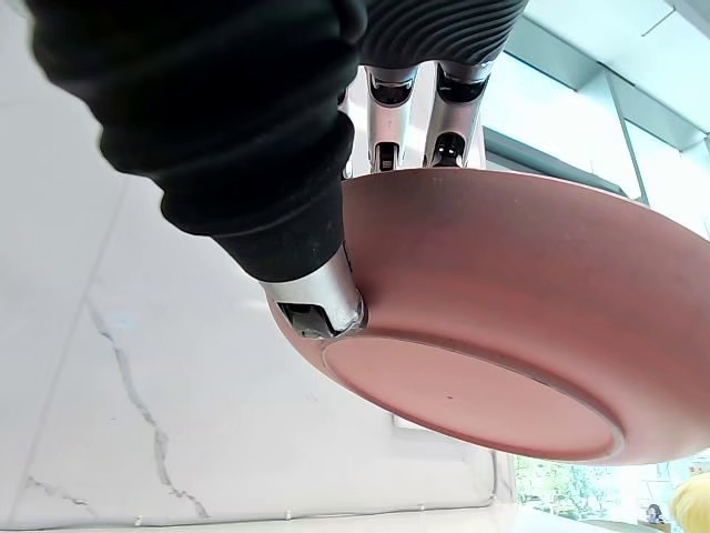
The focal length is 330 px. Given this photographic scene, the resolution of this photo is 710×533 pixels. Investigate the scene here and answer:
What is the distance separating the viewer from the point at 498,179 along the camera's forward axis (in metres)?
0.093

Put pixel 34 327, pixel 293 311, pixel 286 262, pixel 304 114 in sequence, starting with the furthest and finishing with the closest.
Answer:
pixel 34 327, pixel 293 311, pixel 286 262, pixel 304 114

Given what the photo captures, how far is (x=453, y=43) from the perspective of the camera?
0.090m

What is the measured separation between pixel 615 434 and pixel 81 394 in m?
0.510

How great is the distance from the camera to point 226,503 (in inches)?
17.02

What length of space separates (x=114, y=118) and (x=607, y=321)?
0.366ft

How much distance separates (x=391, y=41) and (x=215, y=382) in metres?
0.470

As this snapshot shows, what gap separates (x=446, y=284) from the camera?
3.67 inches

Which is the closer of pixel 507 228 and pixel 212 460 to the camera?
pixel 507 228

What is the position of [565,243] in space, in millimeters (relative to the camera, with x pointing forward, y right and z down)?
(86, 56, -9)

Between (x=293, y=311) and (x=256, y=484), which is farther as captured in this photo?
(x=256, y=484)

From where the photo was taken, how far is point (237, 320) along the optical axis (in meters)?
0.495

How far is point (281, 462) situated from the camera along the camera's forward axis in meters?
0.474

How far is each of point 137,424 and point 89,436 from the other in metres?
0.050

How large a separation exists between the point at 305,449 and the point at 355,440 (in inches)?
3.32

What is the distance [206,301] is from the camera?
483 millimetres

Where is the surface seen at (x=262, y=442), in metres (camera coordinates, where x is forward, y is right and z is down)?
(0.470, -0.120, 0.229)

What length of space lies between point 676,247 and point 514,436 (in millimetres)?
182

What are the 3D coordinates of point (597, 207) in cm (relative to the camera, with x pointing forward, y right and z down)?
(8.7, 6.4, -1.8)

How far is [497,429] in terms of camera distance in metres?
0.223

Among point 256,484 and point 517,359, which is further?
point 256,484

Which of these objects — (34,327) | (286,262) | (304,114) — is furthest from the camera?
(34,327)

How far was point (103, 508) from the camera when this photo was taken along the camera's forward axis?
1.250 feet
